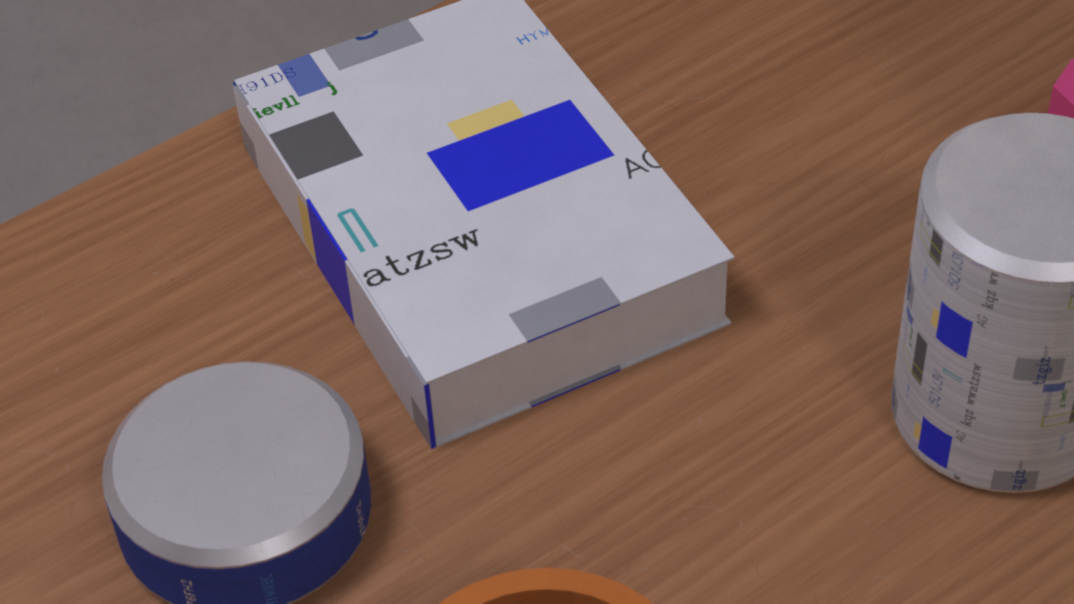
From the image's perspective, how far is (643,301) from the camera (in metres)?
0.71

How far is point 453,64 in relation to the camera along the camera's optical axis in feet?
2.59

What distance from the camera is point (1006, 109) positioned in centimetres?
81.1

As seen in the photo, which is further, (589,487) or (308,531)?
(589,487)

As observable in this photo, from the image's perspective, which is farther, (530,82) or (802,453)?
(530,82)

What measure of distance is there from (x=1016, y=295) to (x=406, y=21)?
0.975ft

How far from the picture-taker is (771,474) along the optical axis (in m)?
0.69

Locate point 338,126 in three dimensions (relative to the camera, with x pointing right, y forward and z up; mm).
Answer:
(-74, 767, 66)

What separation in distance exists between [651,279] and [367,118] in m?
0.14

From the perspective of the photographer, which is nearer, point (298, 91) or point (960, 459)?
point (960, 459)

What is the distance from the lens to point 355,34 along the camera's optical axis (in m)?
2.17

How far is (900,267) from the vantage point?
75.5cm

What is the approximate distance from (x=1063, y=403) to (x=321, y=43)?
1.59 metres

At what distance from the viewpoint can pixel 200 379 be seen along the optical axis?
26.93 inches

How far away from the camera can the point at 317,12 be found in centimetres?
219.4

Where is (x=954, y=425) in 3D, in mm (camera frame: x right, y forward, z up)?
(136, 664, -40)

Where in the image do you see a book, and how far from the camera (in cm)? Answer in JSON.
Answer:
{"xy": [481, 212], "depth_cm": 73.3}

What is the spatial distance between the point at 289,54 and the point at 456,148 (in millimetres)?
1425
